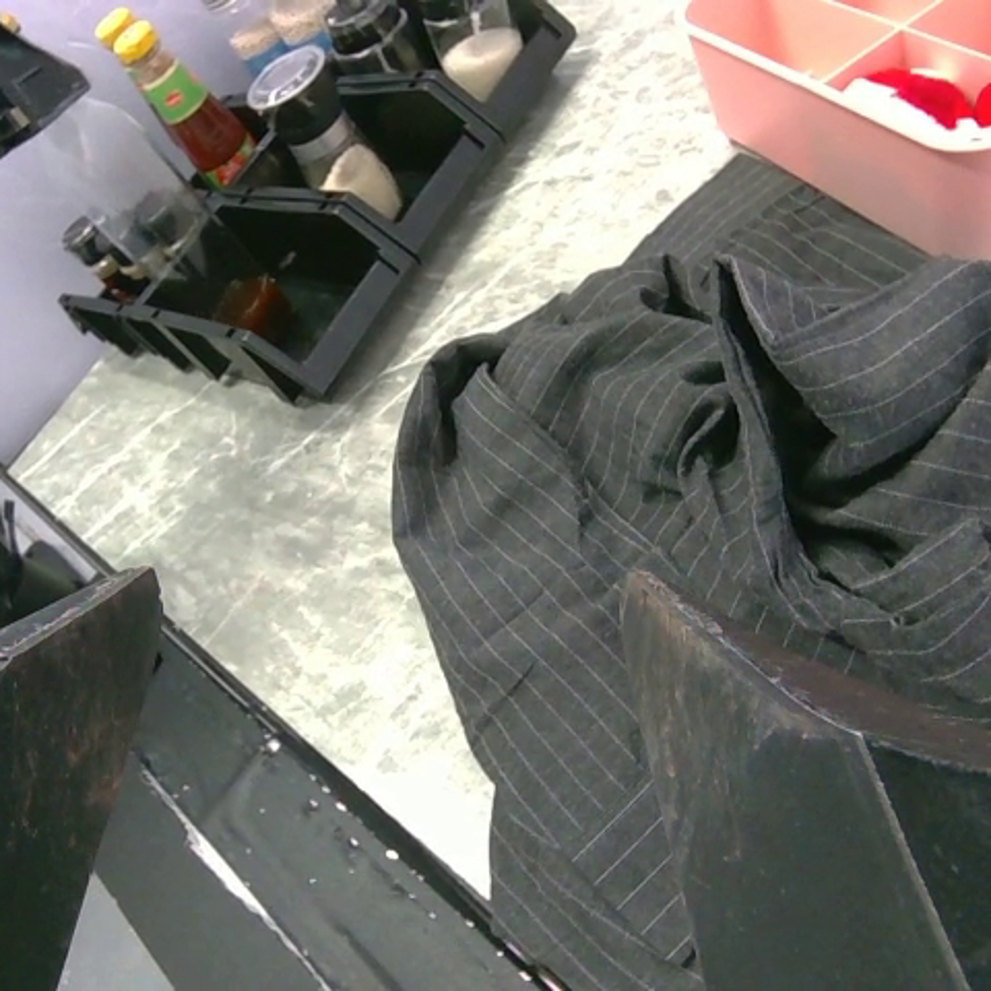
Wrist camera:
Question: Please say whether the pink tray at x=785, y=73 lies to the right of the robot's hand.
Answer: yes

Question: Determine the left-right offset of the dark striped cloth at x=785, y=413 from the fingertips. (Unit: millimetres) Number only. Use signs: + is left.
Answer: -143

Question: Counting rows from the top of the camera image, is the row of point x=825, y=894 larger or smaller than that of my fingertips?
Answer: larger

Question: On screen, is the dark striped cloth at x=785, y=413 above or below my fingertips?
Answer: above

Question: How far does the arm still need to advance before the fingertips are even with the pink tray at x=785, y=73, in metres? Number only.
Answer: 0.339

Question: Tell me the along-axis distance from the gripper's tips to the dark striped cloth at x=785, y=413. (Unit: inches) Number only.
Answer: 5.4

